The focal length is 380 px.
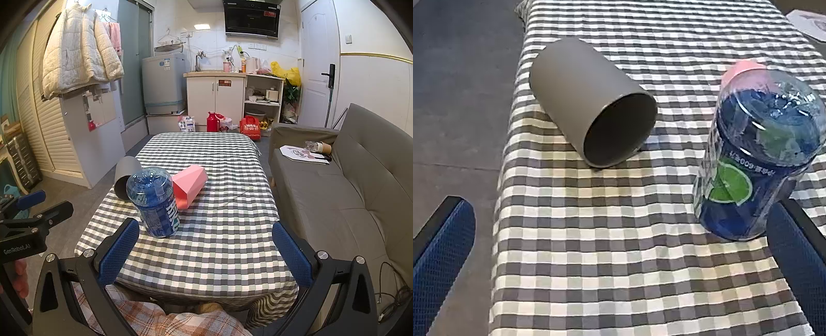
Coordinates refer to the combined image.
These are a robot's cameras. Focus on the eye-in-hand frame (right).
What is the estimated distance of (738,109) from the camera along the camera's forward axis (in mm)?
209

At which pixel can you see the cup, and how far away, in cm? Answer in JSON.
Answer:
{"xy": [593, 103], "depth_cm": 26.9}

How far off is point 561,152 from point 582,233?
3.21 inches

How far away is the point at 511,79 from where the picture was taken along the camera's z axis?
1.229 metres

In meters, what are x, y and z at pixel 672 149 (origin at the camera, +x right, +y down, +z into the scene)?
(0.046, -0.016, 0.332)

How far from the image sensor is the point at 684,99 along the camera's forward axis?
0.380m

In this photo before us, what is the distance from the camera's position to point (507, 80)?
1222 millimetres

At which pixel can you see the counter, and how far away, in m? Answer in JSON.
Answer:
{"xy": [634, 268], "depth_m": 0.256}

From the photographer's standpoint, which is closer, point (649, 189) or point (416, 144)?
point (649, 189)

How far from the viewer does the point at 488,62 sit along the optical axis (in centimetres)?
128.5

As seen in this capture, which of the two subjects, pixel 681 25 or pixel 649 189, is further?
pixel 681 25

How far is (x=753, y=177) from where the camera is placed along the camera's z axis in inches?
8.57

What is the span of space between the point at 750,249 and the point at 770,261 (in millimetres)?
18

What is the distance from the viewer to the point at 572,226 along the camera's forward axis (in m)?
0.273

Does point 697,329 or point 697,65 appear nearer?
point 697,329

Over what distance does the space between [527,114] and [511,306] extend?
18.2cm

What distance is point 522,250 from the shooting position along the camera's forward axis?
25.7cm

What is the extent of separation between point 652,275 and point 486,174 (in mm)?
789

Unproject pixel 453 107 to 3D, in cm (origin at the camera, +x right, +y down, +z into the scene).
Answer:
(-51.9, -17.4, 111.0)
